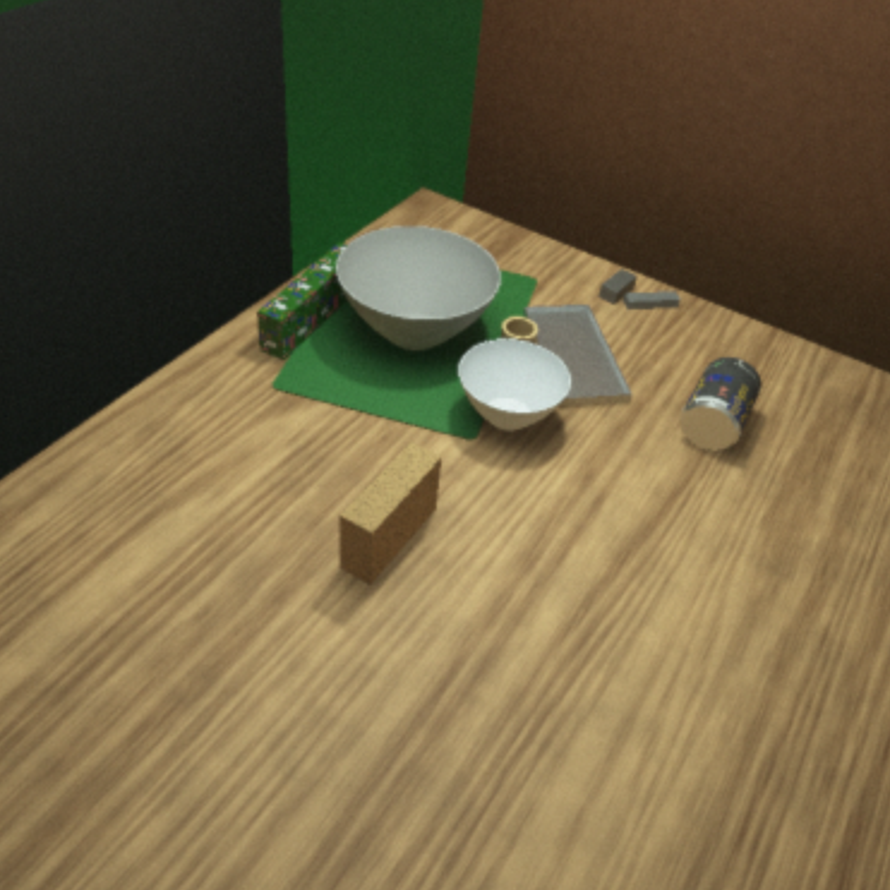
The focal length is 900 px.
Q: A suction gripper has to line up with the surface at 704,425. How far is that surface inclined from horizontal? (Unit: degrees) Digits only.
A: 90
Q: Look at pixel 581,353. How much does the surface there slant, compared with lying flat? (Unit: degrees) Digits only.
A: 0
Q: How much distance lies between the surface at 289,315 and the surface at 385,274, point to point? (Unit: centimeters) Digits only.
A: 16.9
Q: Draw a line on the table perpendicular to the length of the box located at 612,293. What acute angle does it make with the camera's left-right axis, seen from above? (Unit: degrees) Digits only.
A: 34
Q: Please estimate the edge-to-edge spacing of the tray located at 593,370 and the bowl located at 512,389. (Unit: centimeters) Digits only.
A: 3.0
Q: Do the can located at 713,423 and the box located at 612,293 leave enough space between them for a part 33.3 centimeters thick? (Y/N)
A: N
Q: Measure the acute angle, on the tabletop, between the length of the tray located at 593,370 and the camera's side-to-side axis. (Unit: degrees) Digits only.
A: 80
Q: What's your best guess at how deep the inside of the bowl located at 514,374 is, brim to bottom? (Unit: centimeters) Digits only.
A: 6.3
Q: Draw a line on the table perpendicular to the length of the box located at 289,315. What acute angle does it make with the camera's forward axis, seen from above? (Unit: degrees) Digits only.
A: 63
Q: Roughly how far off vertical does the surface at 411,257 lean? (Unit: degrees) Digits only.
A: 32
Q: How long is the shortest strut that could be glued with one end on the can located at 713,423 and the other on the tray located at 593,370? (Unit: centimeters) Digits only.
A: 7.1
